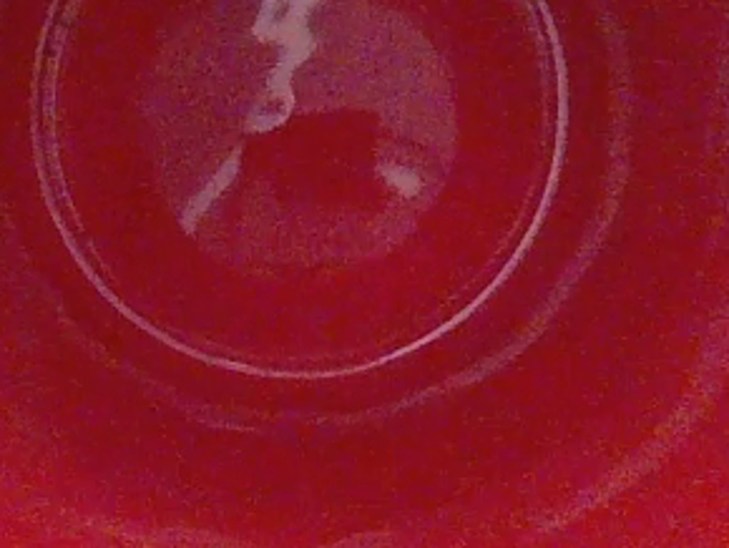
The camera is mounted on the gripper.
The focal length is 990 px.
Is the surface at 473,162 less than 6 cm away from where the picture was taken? no
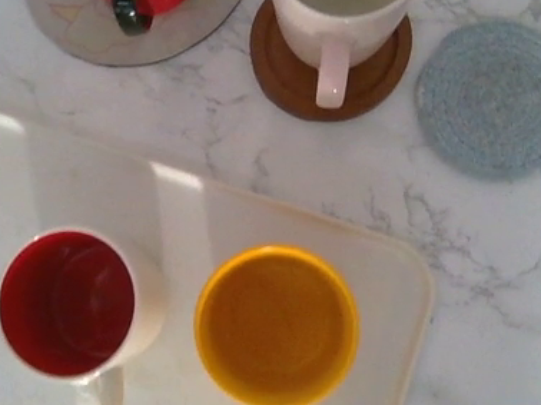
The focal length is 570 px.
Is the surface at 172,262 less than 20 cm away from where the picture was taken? no
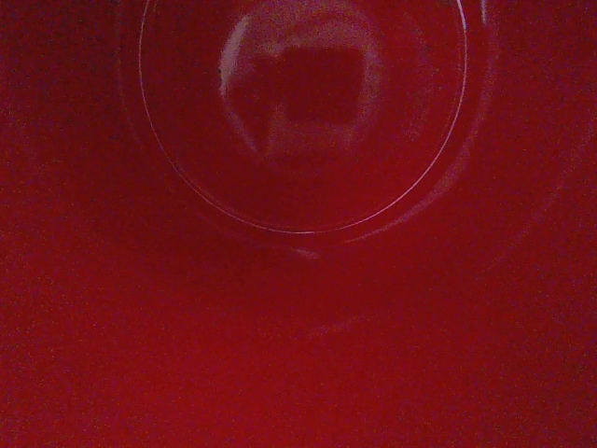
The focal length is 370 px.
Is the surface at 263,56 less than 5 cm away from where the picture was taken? no
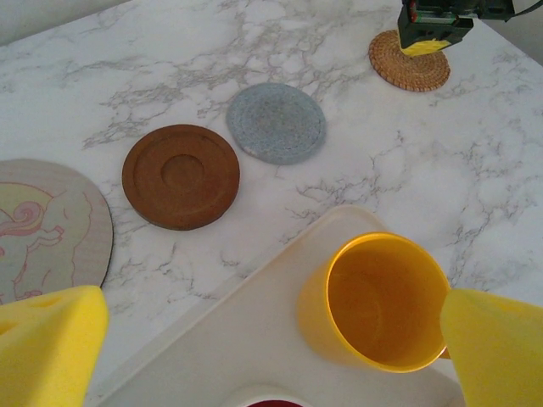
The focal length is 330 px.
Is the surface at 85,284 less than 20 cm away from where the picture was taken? no
